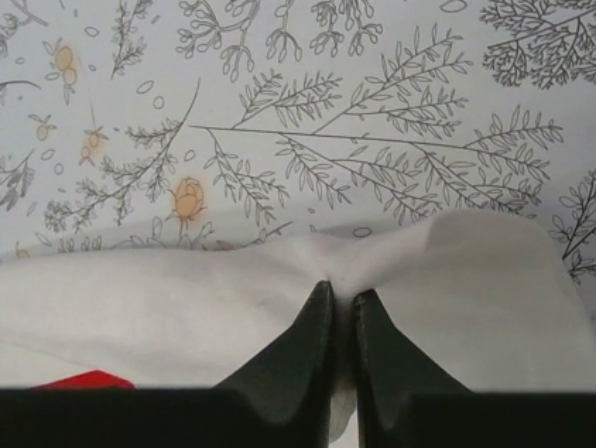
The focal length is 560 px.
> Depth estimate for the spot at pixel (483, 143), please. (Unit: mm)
189 millimeters
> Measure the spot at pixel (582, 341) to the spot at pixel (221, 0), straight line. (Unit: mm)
197 millimeters
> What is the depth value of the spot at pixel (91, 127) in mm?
290 millimeters
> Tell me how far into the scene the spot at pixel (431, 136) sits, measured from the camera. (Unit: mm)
199 millimeters
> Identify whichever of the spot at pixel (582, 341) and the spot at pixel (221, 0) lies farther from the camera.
the spot at pixel (221, 0)
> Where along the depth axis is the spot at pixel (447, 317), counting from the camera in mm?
198 millimeters
